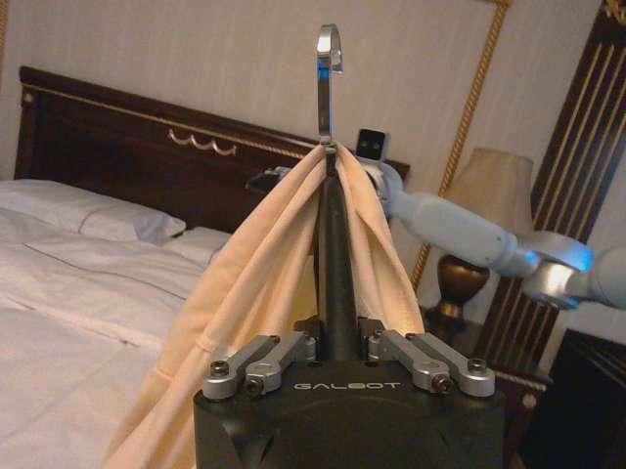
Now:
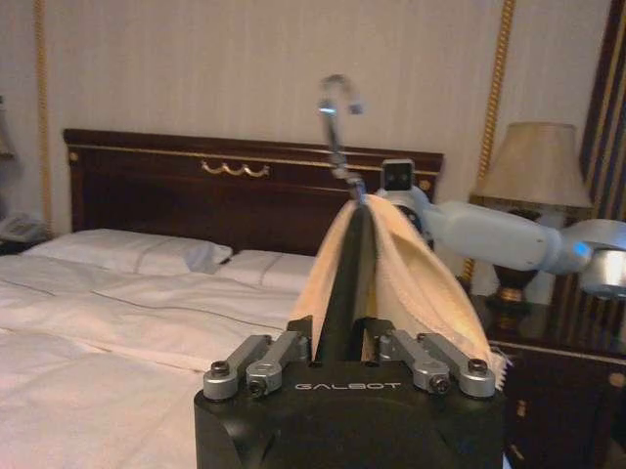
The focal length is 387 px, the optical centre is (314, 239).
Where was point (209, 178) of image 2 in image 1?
[174, 147]
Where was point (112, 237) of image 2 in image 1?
[59, 192]
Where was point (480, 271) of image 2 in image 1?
[425, 283]
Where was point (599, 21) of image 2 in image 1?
[569, 68]
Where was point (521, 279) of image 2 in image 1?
[464, 295]
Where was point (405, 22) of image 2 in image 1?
[395, 30]
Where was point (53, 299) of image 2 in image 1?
out of view
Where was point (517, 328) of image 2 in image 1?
[450, 342]
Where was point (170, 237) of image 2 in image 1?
[123, 202]
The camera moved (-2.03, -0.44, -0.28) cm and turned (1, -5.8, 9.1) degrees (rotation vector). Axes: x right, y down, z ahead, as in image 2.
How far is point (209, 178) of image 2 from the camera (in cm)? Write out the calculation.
Match in image 1: (174, 147)
Lens distortion: small
With the camera's turn undone = (174, 147) rotated by (-1, 5.8, -9.1) degrees = (205, 176)
Disparity in x = 205 - 209 = -4 px, too small to triangulate
Depth by eye ≈ 196.6 cm
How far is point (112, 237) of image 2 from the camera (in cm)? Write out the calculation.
Match in image 1: (59, 192)
Lens distortion: small
With the camera's turn undone = (59, 192) rotated by (-1, 5.8, -9.1) degrees = (109, 237)
Disparity in x = 109 - 112 = -3 px, too small to triangulate
Depth by eye ≈ 191.2 cm
